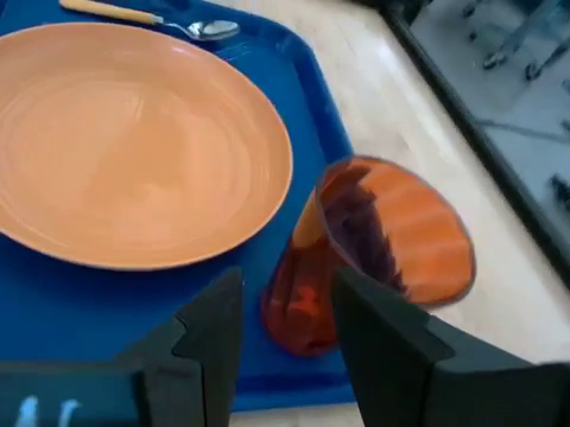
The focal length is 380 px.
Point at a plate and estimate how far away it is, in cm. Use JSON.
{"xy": [111, 148], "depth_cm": 29.9}
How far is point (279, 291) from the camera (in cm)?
22.3
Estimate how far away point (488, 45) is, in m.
3.459
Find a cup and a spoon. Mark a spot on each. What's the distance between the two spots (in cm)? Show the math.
Cup: at (380, 225), depth ≈ 21.6 cm
Spoon: at (206, 30), depth ≈ 43.5 cm
Gap in the image plane ≈ 25.0 cm
Depth gap = 43.5 - 21.6 = 21.9 cm
Total distance = √(gap in the image plane² + depth gap²) = √(25.0² + 21.9²) = 33.2 cm
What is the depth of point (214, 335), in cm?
6.6
